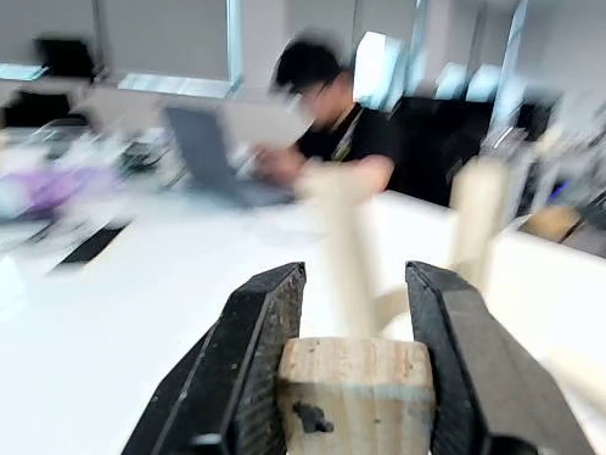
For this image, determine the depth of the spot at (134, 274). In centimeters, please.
58.2 cm
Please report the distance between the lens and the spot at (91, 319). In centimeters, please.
47.2 cm
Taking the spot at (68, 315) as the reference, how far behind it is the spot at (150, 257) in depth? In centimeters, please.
16.3 cm
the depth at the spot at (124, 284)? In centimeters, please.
55.3 cm
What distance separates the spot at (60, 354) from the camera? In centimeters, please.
41.1 cm
